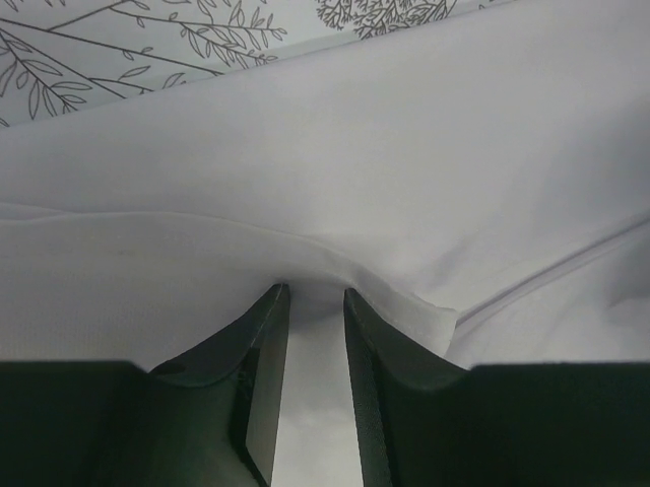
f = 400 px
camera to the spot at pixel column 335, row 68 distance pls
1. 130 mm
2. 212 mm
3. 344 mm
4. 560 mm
1

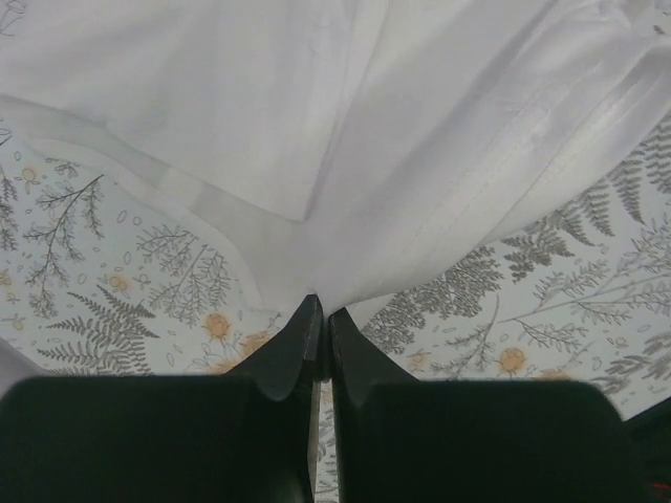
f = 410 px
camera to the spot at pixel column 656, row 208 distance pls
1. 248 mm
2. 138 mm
1

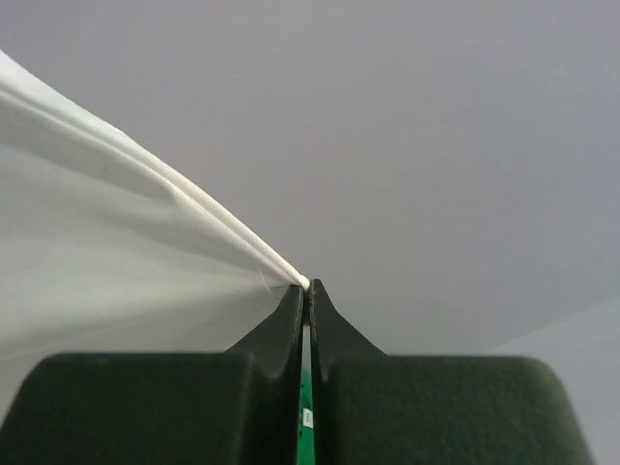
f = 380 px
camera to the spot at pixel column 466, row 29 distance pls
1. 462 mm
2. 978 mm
1

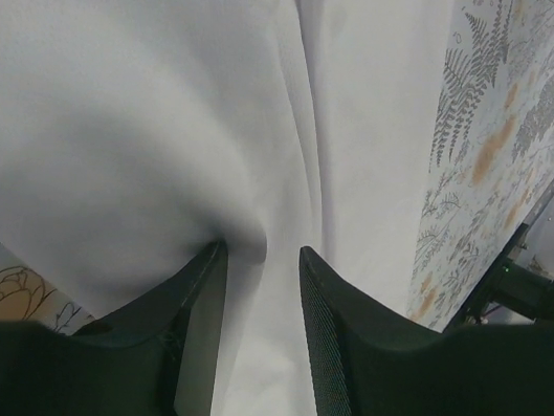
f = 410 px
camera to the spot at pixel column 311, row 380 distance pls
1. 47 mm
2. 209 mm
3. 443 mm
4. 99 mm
4

